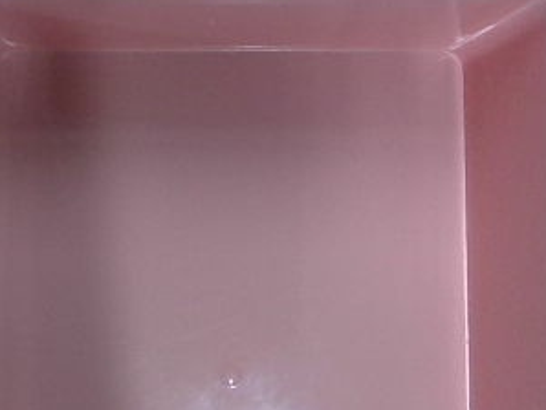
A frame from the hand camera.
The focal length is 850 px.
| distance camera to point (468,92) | 40.2 cm |
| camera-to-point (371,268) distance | 40.6 cm |
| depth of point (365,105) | 40.3 cm |
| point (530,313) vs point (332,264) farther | point (332,264) |
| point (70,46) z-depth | 38.8 cm |
